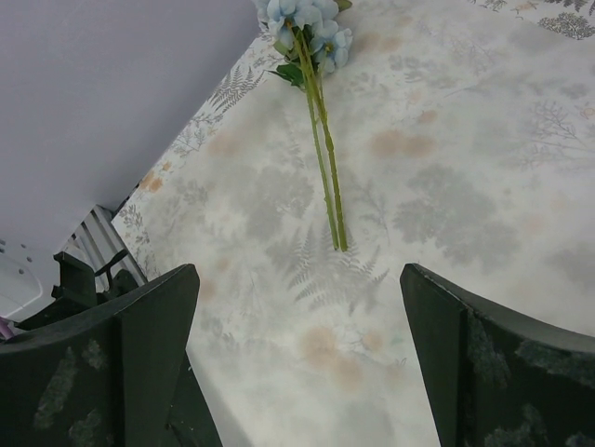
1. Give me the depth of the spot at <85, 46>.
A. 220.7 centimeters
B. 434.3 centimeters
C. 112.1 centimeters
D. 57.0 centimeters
D. 57.0 centimeters
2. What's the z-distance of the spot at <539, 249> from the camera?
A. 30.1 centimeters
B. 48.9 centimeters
A. 30.1 centimeters
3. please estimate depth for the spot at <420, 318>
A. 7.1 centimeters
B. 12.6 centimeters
B. 12.6 centimeters
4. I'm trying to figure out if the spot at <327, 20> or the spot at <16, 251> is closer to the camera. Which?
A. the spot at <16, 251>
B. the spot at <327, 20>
A. the spot at <16, 251>
